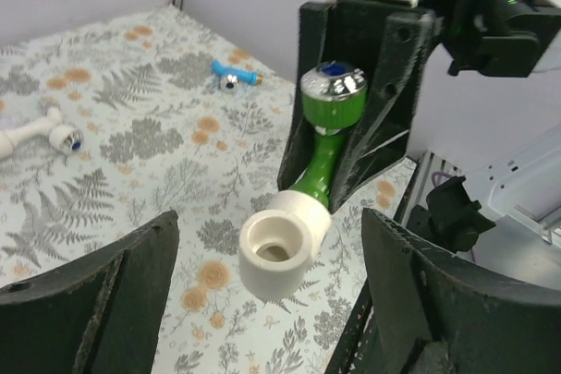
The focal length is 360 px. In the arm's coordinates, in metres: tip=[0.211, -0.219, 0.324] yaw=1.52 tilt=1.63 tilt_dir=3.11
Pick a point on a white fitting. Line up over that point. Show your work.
White fitting: pixel (282, 237)
Spot straight below the gripper: (255, 246)
Offset right in the image ≈ 0.015 m
Offset up in the image ≈ 0.012 m
Image right, in the arm's axes = (cos(yaw), sin(yaw)) = (cos(1.52), sin(1.52)) = (0.051, 0.999)
Image up, in the arm's axes = (-sin(yaw), cos(yaw)) = (-0.999, 0.051)
Move = offset right × image right + offset up × image up = 0.015 × (0.051, 0.999) + 0.012 × (-0.999, 0.051) = (-0.011, 0.016) m
New position = tip + move = (0.211, -0.219) + (-0.011, 0.016) = (0.200, -0.203) m
Length of the move = √((-0.011)² + 0.016²) = 0.019 m
Lined up before moving (within 0.02 m)? 0.019 < 0.02, so yes
